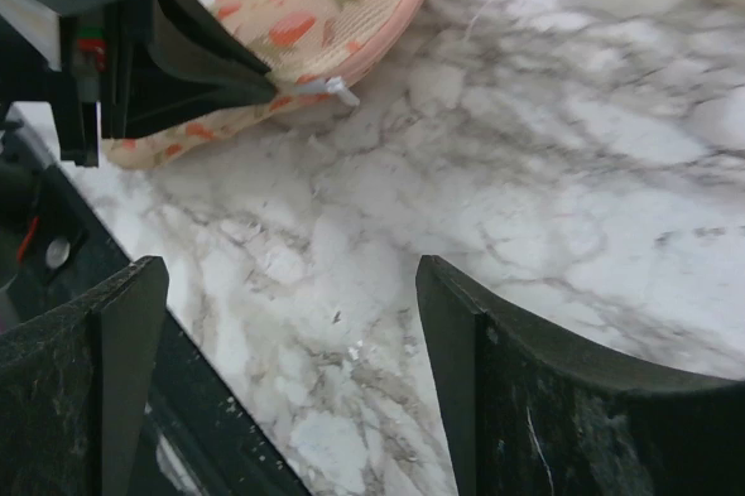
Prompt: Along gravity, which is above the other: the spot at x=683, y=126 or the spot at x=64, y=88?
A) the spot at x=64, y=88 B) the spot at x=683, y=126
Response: A

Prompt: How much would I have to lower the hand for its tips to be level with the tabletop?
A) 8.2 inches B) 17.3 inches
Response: A

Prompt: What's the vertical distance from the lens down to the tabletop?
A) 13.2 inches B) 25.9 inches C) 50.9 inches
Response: A

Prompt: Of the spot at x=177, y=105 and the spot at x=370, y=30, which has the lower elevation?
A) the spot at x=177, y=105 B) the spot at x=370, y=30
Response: B

